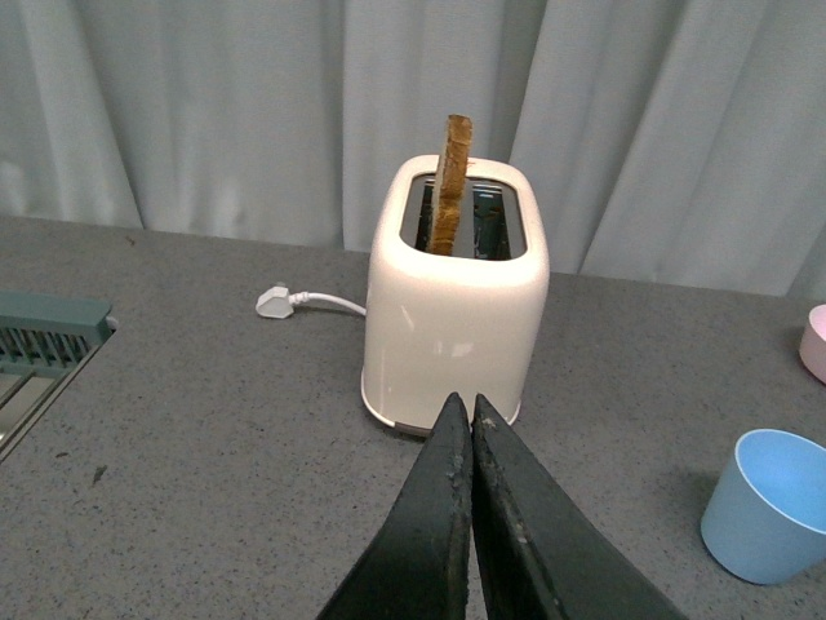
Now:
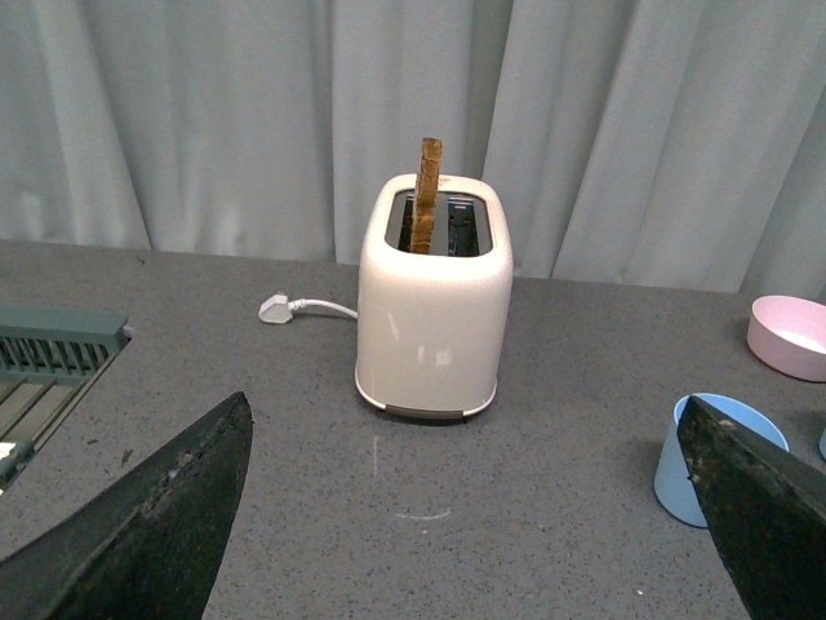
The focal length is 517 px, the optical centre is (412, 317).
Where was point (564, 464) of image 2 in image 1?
[596, 497]
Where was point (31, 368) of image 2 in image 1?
[7, 358]
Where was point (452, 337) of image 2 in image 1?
[475, 352]
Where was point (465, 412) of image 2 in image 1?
hidden
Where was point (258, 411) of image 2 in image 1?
[251, 422]
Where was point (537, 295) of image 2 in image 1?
[564, 292]
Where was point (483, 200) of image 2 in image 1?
[513, 189]
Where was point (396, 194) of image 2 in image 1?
[414, 179]
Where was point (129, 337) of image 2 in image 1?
[113, 329]
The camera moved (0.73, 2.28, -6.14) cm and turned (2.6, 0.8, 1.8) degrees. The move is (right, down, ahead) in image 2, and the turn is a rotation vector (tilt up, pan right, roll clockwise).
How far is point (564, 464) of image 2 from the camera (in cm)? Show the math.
In image 1: (596, 497)
Lens distortion: small
Without the rotation = (596, 497) rotated by (-2.6, -0.8, -1.8) degrees = (597, 517)
Disparity in y = 517 - 464 = 53 px
Pixels from centre = 517 - 317 = 200 px
Depth = (focal length * move down - pixels from centre * move ahead) / disparity = (517 * 2.28 - 200 * (-6.14)) / 53 = (1178.76 - (-1228)) / 53 = 2406.76 / 53 = 45.4 cm
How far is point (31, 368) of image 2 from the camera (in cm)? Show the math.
In image 1: (7, 358)
Lens distortion: small
Without the rotation = (7, 358) rotated by (-2.6, -0.8, -1.8) degrees = (-5, 395)
Disparity in x = -5 - 31 = -36 px
Pixels from centre = -5 - 412 = -417 px
Depth = (focal length * move right - pixels from centre * move ahead) / disparity = (517 * 0.73 - (-417) * (-6.14)) / (-36) = (377.41 - 2560.38) / (-36) = -2182.97 / (-36) = 60.6 cm
